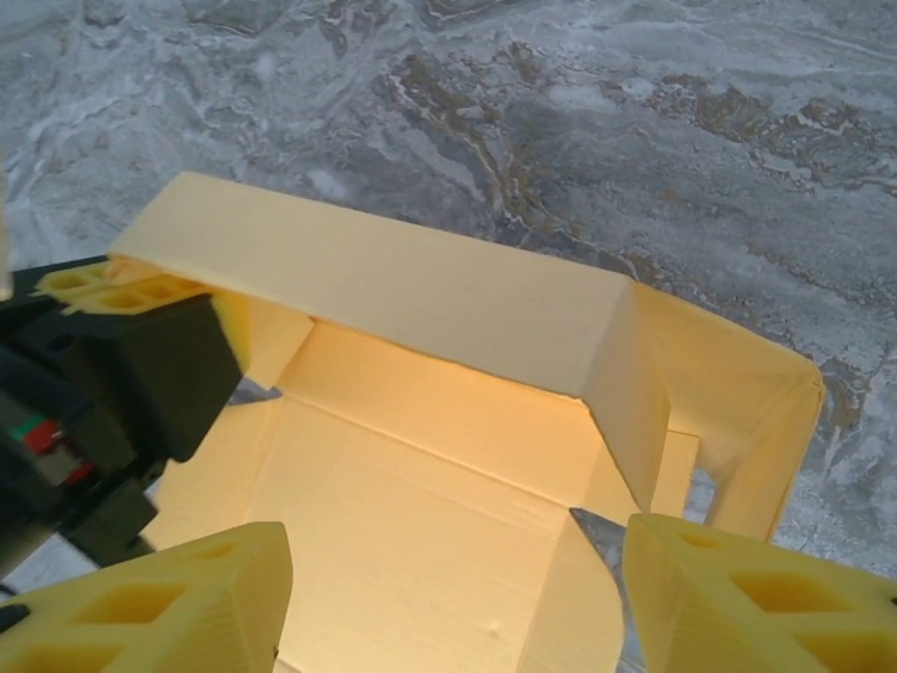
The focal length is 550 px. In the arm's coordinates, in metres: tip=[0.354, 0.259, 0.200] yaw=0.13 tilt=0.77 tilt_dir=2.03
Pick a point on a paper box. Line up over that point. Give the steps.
Paper box: pixel (478, 389)
Going straight down, the gripper lands at: (556, 512)
Offset right in the image ≈ -0.029 m
Offset up in the image ≈ 0.050 m
Image right, in the arm's axes = (cos(yaw), sin(yaw)) = (cos(0.13), sin(0.13)) = (0.992, 0.130)
Image up, in the arm's axes = (-sin(yaw), cos(yaw)) = (-0.130, 0.992)
Move = offset right × image right + offset up × image up = -0.029 × (0.992, 0.130) + 0.050 × (-0.130, 0.992) = (-0.035, 0.046) m
New position = tip + move = (0.354, 0.259) + (-0.035, 0.046) = (0.319, 0.305) m
Length of the move = √((-0.035)² + 0.046²) = 0.058 m
Already lined up (within 0.02 m)? 0.058 ≥ 0.02, so no
